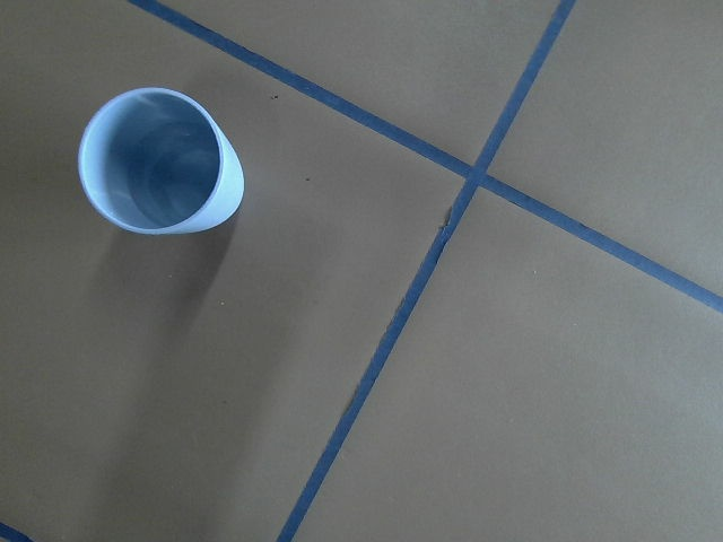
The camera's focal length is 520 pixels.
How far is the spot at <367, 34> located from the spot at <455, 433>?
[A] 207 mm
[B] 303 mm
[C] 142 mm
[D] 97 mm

[B] 303 mm

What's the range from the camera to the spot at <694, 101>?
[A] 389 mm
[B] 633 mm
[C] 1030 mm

[A] 389 mm

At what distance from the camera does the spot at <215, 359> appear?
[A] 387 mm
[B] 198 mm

[A] 387 mm

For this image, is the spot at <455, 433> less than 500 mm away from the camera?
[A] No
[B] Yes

[B] Yes

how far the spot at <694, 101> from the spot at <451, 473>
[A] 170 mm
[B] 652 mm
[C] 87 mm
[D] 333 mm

[D] 333 mm

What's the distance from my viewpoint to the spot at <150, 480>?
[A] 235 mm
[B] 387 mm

[B] 387 mm

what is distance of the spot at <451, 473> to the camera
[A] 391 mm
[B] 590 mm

[A] 391 mm

